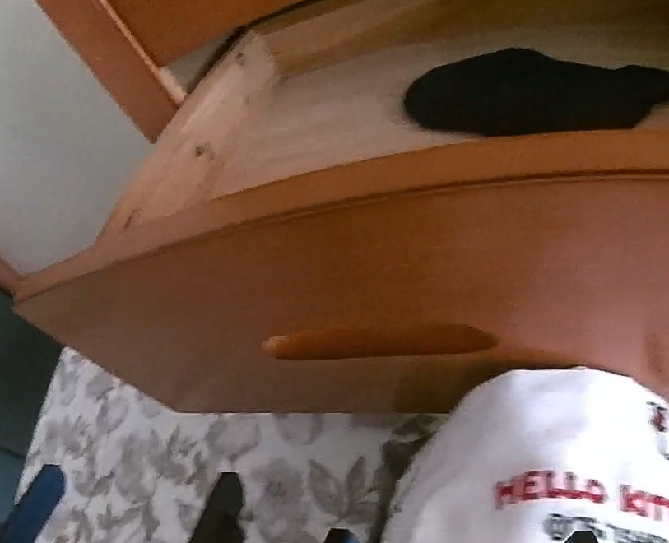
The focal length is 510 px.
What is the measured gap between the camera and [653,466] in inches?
5.48

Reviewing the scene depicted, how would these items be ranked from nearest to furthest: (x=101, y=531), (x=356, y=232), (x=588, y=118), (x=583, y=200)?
(x=583, y=200), (x=356, y=232), (x=588, y=118), (x=101, y=531)

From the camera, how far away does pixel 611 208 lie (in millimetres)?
111

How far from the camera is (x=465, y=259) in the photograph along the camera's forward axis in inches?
5.61

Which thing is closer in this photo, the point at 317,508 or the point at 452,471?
the point at 452,471

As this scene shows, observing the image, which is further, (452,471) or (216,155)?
(216,155)

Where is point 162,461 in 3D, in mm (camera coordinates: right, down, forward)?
(-189, 184, 485)

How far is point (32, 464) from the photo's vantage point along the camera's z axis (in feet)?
2.041

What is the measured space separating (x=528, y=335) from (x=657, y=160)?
8.4 centimetres

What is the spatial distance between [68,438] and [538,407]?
645 mm

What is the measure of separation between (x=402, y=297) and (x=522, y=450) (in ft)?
0.213

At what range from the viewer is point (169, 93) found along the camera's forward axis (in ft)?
1.195

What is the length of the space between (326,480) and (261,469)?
0.070 m

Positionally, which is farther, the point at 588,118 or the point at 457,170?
the point at 588,118

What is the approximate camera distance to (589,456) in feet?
0.460

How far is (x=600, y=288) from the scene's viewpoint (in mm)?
135

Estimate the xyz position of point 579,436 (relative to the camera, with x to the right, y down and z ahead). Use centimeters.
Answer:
(8.1, 5.3, 14.7)

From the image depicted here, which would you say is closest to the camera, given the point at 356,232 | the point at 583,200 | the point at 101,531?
the point at 583,200

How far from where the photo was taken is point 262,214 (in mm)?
151

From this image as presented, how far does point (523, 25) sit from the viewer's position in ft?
1.171

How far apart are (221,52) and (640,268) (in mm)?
414

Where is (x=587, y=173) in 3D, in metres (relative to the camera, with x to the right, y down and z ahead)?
(0.057, -0.026, 0.106)

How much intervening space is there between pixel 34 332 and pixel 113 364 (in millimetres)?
1511
